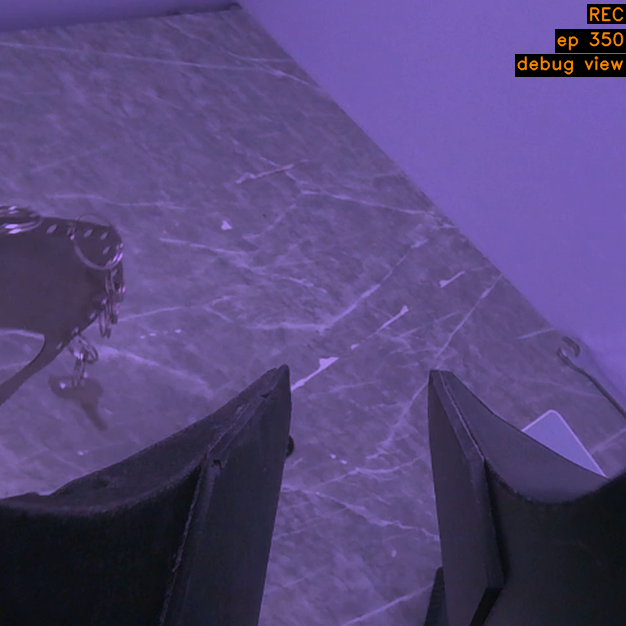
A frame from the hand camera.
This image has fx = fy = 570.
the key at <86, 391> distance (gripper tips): 365 mm
